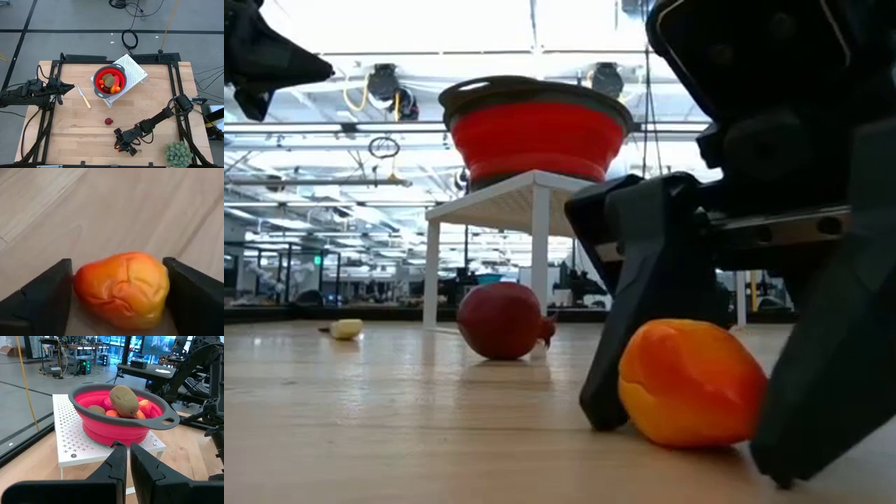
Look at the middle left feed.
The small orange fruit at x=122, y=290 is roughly 4 centimeters across.
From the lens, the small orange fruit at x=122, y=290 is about 9 centimeters away.
